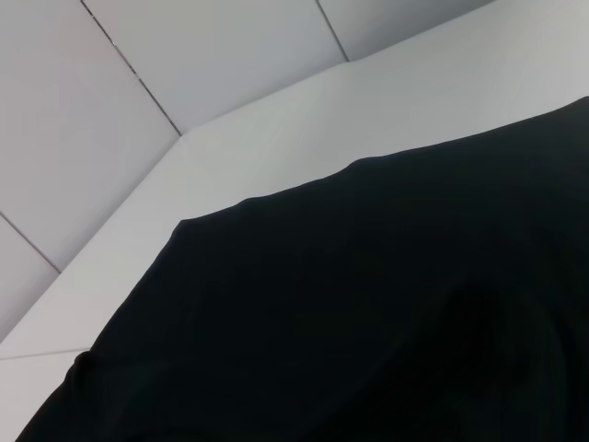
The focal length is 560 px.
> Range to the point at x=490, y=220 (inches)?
16.8 in.
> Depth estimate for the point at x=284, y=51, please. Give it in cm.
102.0 cm.
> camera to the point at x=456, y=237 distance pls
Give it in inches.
17.1 in.
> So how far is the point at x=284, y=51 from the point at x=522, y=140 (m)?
0.624 m.
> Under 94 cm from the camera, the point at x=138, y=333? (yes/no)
Yes.
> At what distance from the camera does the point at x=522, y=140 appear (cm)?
48.9 cm.
